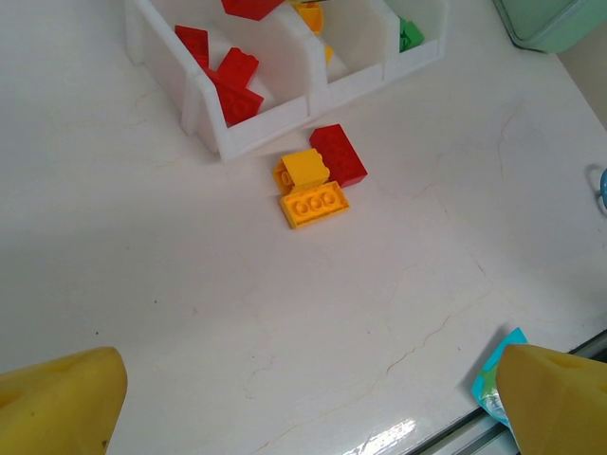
The width across the yellow-orange lego at [304, 208] works out to 3.0 cm.
